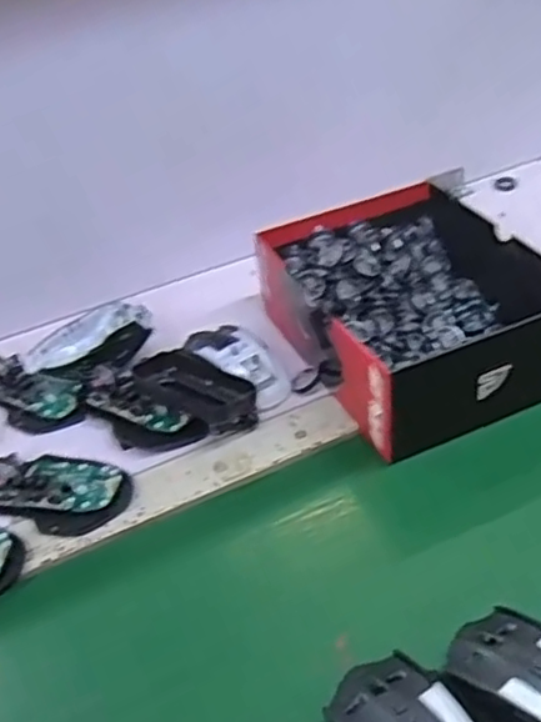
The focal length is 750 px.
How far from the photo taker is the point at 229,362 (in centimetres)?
63.6

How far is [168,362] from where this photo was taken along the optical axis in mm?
652

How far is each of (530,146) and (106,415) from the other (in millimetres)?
649

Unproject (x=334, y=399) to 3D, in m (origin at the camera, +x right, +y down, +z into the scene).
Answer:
(0.054, 0.033, 0.634)

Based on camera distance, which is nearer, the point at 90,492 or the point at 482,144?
the point at 90,492

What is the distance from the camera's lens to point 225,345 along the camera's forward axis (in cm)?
65.4

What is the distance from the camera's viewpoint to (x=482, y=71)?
3.041 ft

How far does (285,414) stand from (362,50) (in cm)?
52.0

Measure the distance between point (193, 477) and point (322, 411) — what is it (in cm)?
12.3

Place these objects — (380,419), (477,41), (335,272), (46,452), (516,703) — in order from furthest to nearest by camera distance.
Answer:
(477,41) → (335,272) → (46,452) → (380,419) → (516,703)

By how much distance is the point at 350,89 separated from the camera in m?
0.95

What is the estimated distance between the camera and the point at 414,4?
0.90 m

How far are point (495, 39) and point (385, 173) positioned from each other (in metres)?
0.20

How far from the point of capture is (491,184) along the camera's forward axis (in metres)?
0.89

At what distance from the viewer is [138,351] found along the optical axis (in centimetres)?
67.5

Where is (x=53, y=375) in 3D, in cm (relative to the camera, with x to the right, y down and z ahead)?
(-19.2, 1.4, 67.1)

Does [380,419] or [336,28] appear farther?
[336,28]

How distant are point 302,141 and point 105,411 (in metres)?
0.50

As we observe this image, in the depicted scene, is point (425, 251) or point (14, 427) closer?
point (14, 427)

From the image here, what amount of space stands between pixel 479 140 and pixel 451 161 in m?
0.04

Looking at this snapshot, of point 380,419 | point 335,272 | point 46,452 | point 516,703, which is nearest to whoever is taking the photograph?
point 516,703

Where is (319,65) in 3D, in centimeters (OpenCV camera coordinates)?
(5.9, -35.2, 93.4)

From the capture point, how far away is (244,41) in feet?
2.97
